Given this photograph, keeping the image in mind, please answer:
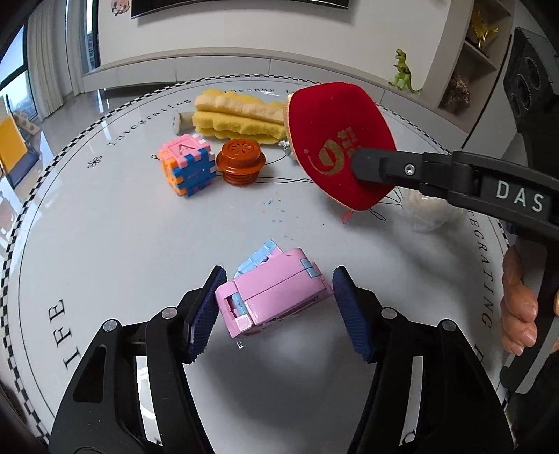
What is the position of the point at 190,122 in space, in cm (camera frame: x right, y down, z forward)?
(-11.1, -12.4, 22.9)

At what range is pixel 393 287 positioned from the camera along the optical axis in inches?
5.80

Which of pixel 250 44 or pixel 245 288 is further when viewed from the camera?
pixel 250 44

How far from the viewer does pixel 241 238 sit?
15.8 cm

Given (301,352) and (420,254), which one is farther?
(420,254)

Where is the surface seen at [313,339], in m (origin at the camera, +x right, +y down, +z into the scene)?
(0.020, 0.072, 0.119)

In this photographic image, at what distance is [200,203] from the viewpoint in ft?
0.564

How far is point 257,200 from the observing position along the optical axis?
182 mm

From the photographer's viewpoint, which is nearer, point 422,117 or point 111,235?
point 111,235

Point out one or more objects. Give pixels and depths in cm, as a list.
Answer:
- foam cube (183, 167): 15.5 cm
- brown cap (241, 162): 17.2 cm
- yellow sponge (238, 120): 20.2 cm
- pink toy (272, 293): 8.4 cm
- table (122, 227): 14.5 cm

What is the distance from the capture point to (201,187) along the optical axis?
0.594 ft

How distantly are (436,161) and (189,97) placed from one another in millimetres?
387

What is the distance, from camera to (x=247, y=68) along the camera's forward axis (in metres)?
0.985

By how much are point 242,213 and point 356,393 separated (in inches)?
6.15

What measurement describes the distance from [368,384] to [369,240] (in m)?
0.115

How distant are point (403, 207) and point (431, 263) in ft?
0.227

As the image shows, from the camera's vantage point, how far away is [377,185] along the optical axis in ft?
0.447

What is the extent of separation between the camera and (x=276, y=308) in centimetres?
8.1
